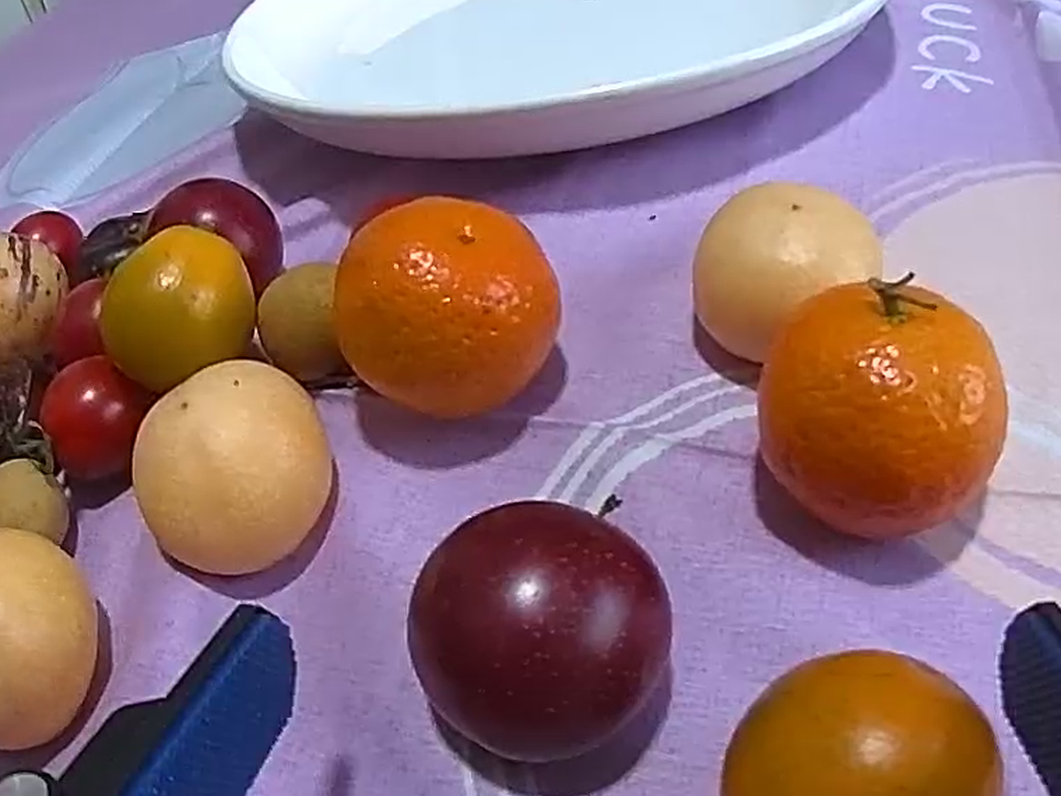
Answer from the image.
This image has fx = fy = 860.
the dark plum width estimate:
1.6 inches
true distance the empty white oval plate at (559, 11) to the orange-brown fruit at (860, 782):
12.3 inches
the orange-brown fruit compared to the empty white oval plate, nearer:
the orange-brown fruit
